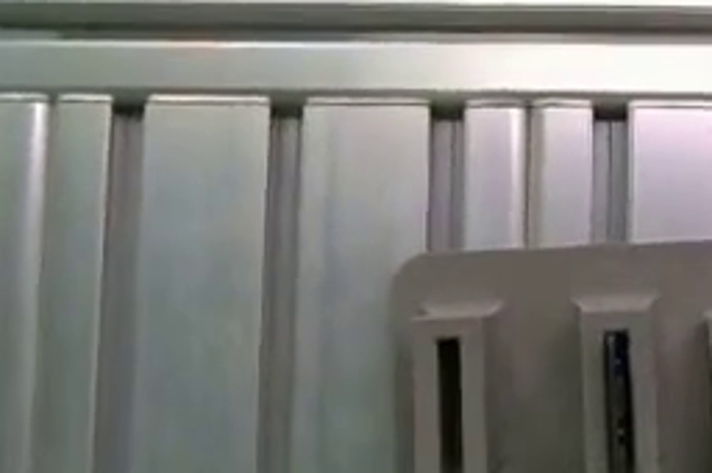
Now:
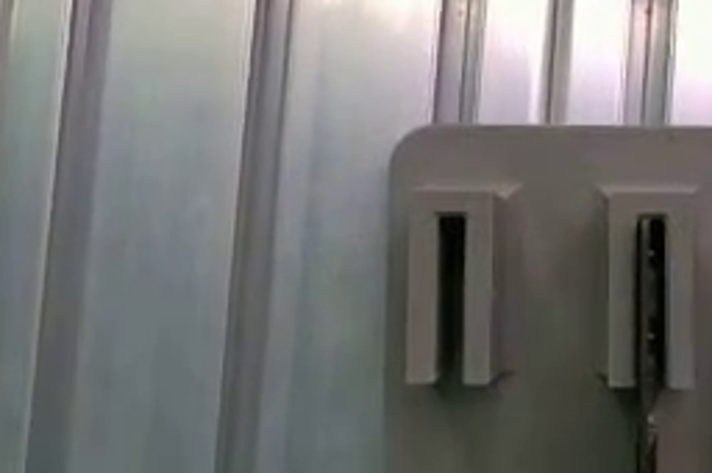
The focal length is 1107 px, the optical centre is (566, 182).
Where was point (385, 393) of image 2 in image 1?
out of view
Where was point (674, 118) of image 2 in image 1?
[633, 234]
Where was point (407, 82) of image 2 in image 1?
[403, 215]
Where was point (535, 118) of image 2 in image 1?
[515, 239]
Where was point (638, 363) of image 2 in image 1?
[611, 456]
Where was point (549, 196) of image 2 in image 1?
[529, 309]
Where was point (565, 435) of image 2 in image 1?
out of view
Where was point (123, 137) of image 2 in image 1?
[158, 274]
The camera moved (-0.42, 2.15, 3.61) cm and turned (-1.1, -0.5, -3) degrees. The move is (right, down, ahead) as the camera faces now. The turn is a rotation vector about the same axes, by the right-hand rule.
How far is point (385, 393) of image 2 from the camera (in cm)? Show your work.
Match in image 1: out of view, so can't triangulate
Depth by eye ≈ 22.2 cm
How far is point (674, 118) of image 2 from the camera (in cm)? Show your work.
Match in image 1: (633, 234)
Lens distortion: small
With the camera's turn undone = (633, 234) rotated by (1.1, 0.5, 3) degrees = (640, 216)
Shift in y = 216 - 118 = 98 px
Pixels from centre = 216 - 182 = 34 px
Depth = (focal length * move down - pixels from centre * move ahead) / shift = (1107 * 2.15 - 34 * 3.61) / 98 = (2380.05 - 122.74) / 98 = 2257.31 / 98 = 23.0 cm
